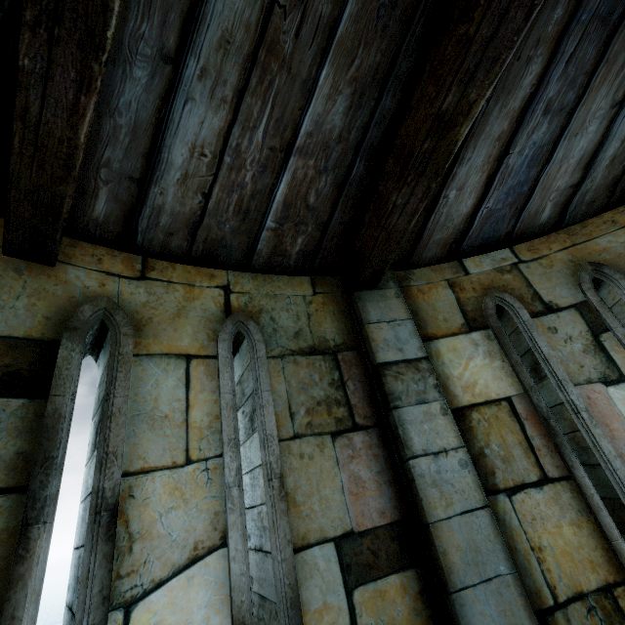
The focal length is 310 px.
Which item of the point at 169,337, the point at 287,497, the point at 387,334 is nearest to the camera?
the point at 287,497

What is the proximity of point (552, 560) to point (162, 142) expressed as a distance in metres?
3.59

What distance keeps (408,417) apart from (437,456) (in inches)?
12.5

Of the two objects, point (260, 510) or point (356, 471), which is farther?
point (356, 471)

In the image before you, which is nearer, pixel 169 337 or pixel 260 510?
pixel 260 510

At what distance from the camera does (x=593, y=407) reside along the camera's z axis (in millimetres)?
2523

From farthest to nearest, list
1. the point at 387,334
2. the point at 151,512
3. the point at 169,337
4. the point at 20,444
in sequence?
the point at 387,334 → the point at 169,337 → the point at 151,512 → the point at 20,444

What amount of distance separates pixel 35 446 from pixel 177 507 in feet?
2.49

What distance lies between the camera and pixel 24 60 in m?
1.12

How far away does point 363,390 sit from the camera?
8.40 ft

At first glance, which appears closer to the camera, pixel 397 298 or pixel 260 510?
pixel 260 510

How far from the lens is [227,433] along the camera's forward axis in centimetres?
200

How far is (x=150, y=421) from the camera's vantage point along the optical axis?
187 cm

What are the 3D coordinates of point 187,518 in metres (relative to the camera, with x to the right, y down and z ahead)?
(-0.69, 1.13, 1.71)

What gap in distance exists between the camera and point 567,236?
319 cm

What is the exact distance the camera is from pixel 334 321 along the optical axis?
112 inches

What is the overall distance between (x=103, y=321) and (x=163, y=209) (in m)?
0.84

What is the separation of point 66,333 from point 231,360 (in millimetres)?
1001

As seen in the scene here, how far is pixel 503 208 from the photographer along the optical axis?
109 inches

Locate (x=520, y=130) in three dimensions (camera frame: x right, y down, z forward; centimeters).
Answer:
(141, -123, 212)

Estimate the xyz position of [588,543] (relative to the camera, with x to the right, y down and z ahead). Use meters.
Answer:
(1.89, 1.58, 2.14)

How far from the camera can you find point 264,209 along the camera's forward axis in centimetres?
226

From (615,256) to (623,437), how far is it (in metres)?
1.67
